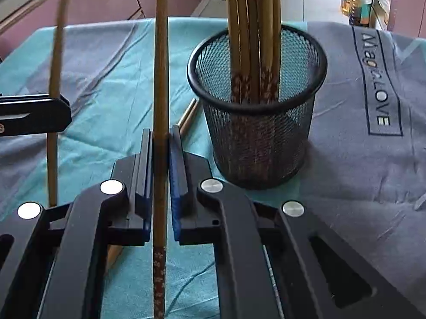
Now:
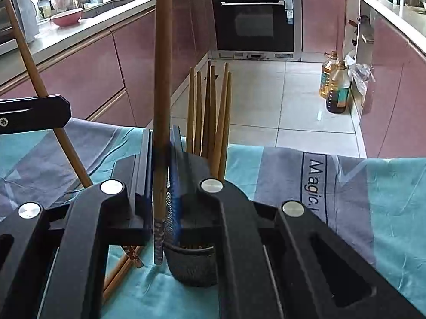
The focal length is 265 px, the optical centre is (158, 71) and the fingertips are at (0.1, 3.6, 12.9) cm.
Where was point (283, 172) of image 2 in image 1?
[335, 45]
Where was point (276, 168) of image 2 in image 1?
[326, 41]
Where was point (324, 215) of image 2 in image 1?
[393, 91]
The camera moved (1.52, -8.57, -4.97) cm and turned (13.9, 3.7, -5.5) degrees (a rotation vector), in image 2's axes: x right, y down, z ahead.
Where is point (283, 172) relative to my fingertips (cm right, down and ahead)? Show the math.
Same point in image 1: (335, 45)
Lens distortion: too large to triangulate
Estimated depth: about 31.3 cm
Right of the camera: about 17.0 cm
Down from the camera: about 13.7 cm
Offset = (right, down, depth) - fingertips = (17.0, 13.7, 31.3) - (0.1, 3.6, 12.9) = (16.9, 10.1, 18.4) cm
Between the fingers? no
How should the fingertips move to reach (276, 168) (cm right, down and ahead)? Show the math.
Same point in image 1: (326, 41)
Lens distortion: too large to triangulate
Estimated depth: about 32.2 cm
Right of the camera: about 16.3 cm
Down from the camera: about 13.3 cm
Offset = (right, down, depth) - fingertips = (16.3, 13.3, 32.2) - (0.1, 3.6, 12.9) = (16.2, 9.7, 19.3) cm
Between the fingers? no
